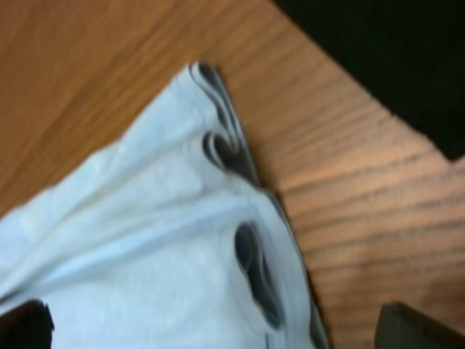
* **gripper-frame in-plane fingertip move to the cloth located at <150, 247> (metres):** left: 0.038 and down: 0.047
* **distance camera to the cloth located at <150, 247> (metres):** 0.210
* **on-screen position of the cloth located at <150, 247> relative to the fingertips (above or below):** above
